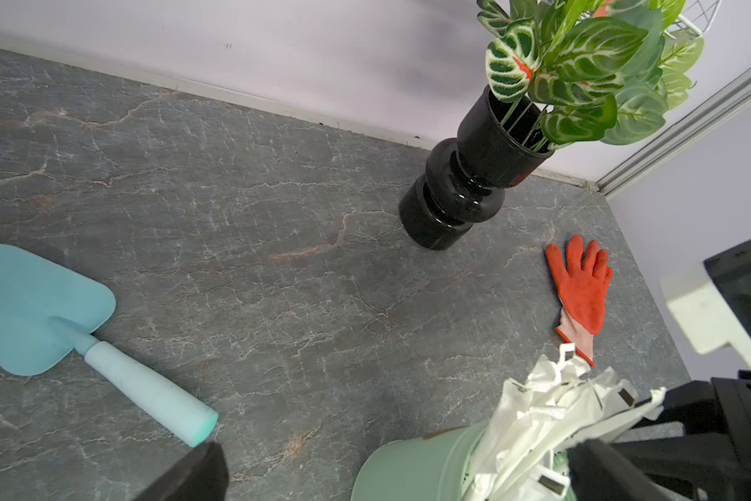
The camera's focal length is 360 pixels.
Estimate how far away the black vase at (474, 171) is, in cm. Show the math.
Real size ≈ 9.1 cm
Endpoints: (440, 142), (503, 197)
Apparent size = √((503 - 440)² + (197 - 142)²) = 84 px
Distance from the camera = focal length × real size / apparent size = 360 × 9.1 / 84 = 39.0 cm
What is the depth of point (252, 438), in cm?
29.4
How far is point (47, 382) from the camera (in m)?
0.253
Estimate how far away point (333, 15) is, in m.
0.404
